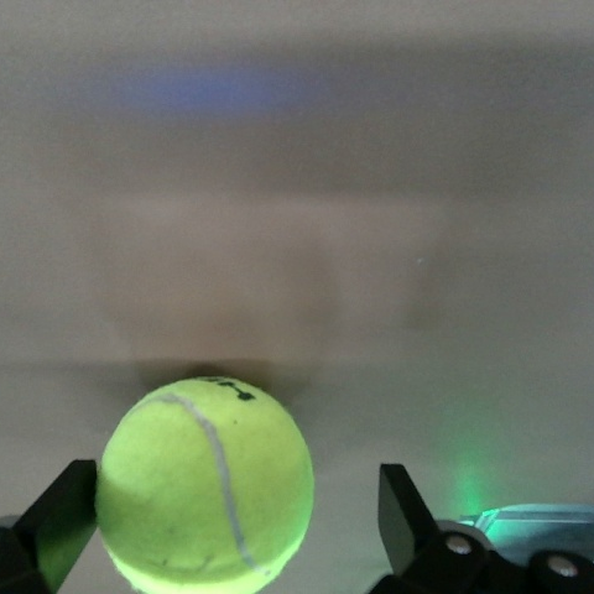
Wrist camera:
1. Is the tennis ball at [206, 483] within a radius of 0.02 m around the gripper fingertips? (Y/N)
N.
